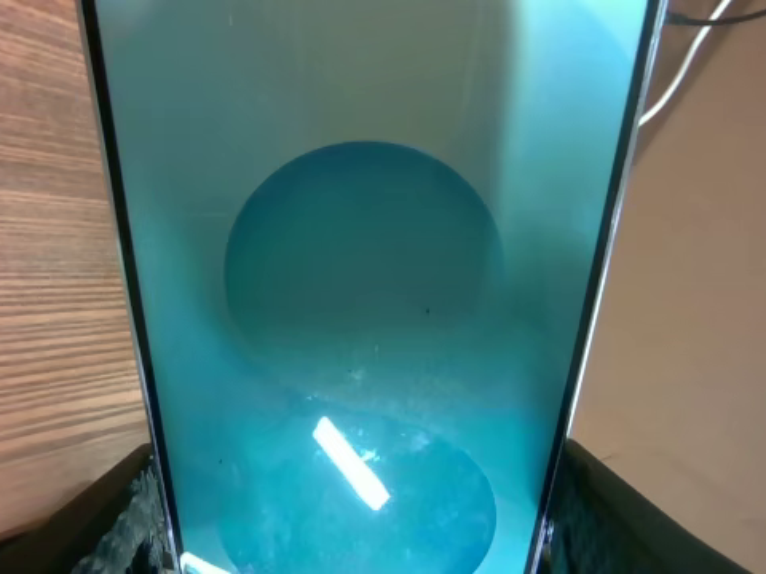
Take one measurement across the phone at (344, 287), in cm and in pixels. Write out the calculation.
Physical size ≈ 6.9 cm
Edges: (128, 287), (600, 287)
Apparent size = 600 - 128 = 472 px
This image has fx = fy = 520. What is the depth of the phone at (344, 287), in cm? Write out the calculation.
Distance from the camera = focal length * physical size / apparent size = 520 * 6.9 / 472 = 7.6 cm
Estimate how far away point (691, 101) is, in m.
0.69
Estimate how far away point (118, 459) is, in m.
0.38
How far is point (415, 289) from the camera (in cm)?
7.7
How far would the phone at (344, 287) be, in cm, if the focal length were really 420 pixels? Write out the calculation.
Distance from the camera = focal length * physical size / apparent size = 420 * 6.9 / 472 = 6.1 cm
